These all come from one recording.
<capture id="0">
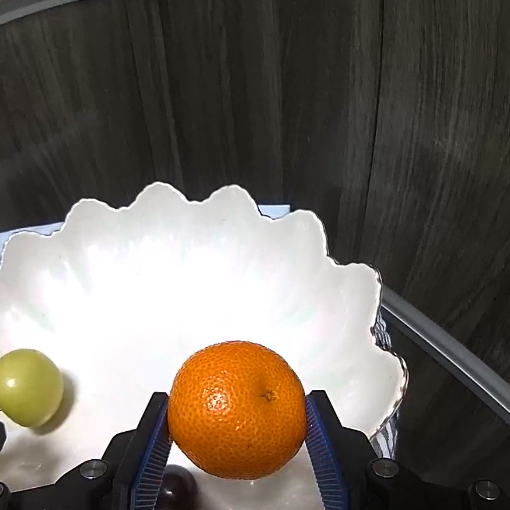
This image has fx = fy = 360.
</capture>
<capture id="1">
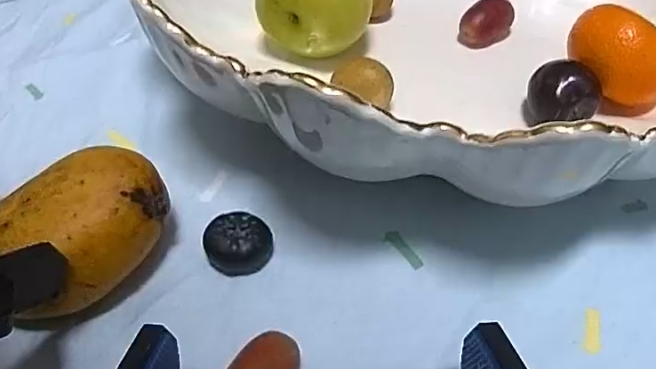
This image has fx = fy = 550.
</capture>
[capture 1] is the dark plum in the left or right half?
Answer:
right
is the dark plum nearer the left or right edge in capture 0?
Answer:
left
